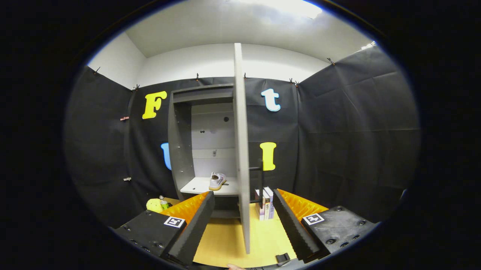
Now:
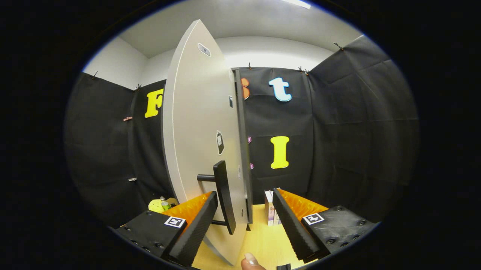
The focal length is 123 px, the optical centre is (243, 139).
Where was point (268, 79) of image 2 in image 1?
[261, 90]
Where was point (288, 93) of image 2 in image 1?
[278, 104]
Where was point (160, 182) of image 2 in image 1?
[154, 182]
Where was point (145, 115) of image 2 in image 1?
[143, 117]
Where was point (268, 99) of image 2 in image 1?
[260, 109]
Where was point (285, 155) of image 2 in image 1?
[273, 159]
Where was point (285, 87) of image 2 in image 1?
[275, 98]
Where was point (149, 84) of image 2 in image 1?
[147, 85]
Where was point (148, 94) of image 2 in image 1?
[146, 96]
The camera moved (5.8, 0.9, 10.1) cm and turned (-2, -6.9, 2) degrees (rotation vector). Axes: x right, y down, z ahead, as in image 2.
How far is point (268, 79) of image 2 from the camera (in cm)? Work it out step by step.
Match in image 1: (261, 90)
Lens distortion: too large to triangulate
Depth ≈ 88.0 cm
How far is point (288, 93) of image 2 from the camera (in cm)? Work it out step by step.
Match in image 1: (278, 104)
Lens distortion: too large to triangulate
Depth ≈ 88.3 cm
